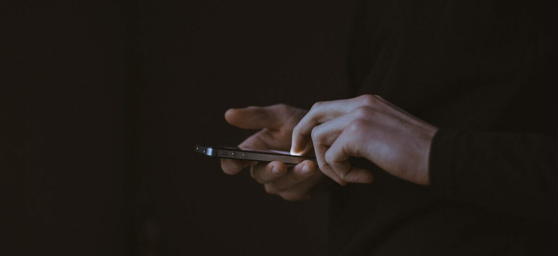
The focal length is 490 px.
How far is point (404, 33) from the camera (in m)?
0.391
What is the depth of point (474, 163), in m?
0.306
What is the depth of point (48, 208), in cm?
63.8
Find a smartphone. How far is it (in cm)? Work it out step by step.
Position in the image: (250, 153)
Endpoints: (195, 149), (315, 160)
Apparent span = sqrt((315 - 195)^2 + (160 - 149)^2) = 121 px
True span ≈ 10.8 cm
Depth = focal length * true span / apparent span = 490 * 10.8 / 121 = 43.7 cm
